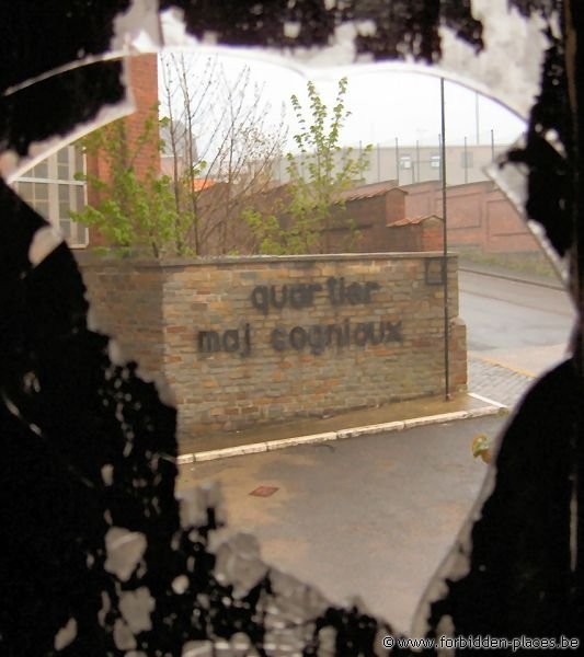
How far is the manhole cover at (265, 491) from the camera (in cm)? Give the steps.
Edges: (250, 491), (277, 491)
Real size ≈ 21.6 cm
Apparent size = 277 - 250 = 27 px
Focal length ≈ 680 px
Distance = focal length * real size / apparent size = 680 * 21.6 / 27 = 544.0 cm
